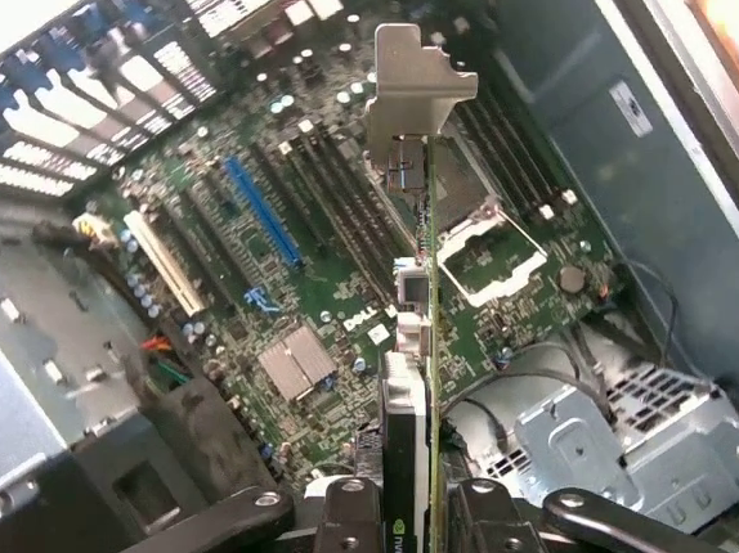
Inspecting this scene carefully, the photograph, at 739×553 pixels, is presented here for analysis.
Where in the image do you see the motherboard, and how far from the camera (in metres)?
(295,275), 0.383 metres

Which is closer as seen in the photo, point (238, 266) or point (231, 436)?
point (231, 436)

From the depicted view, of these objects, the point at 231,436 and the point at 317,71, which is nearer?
the point at 231,436

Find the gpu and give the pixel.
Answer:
[426, 365]

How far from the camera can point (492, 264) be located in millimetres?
384

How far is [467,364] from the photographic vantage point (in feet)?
1.26

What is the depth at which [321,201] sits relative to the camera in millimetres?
380

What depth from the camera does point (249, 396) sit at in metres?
0.38

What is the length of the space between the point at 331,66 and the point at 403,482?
33.2 cm

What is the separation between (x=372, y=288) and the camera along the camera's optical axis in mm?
383

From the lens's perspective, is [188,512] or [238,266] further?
[238,266]

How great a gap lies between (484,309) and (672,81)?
0.20m

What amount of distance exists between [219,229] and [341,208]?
9.3cm

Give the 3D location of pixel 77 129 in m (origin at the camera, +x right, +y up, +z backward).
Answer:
(-0.177, 0.089, -0.313)

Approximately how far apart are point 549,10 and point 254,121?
0.21m

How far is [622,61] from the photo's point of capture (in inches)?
10.09

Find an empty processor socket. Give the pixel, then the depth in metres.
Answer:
[489, 255], 0.384 metres

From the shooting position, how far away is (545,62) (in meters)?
0.33

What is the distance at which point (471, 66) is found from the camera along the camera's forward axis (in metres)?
0.38

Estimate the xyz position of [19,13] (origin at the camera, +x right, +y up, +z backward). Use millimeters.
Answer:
(-155, 117, -232)
